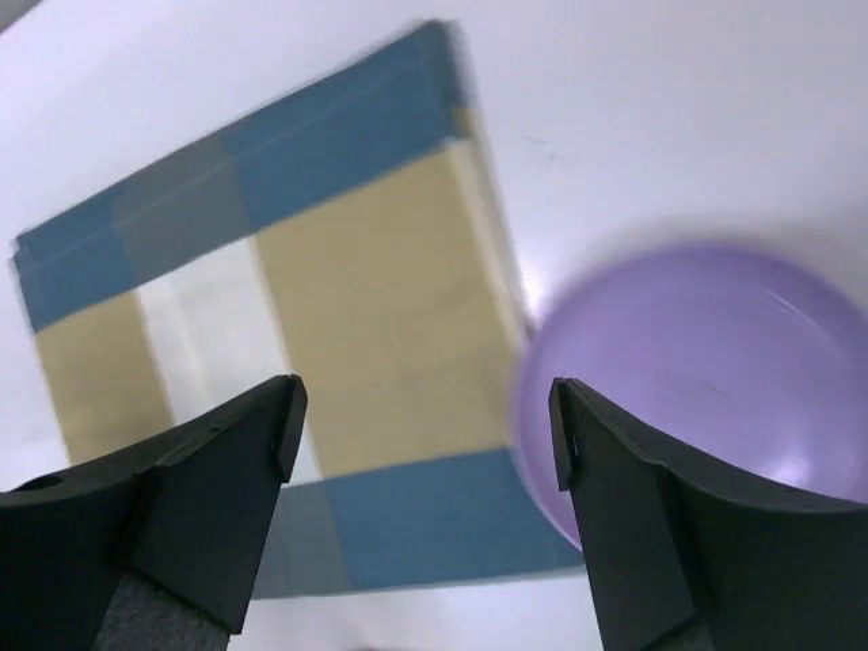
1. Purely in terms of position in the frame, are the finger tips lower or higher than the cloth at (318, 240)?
The finger tips are lower in the frame.
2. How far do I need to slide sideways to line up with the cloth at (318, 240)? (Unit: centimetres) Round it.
It's 9 cm left.
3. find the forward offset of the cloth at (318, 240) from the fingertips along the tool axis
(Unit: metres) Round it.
0.21 m.
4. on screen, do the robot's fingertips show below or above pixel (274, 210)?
In the 2D image, the robot's fingertips are below pixel (274, 210).
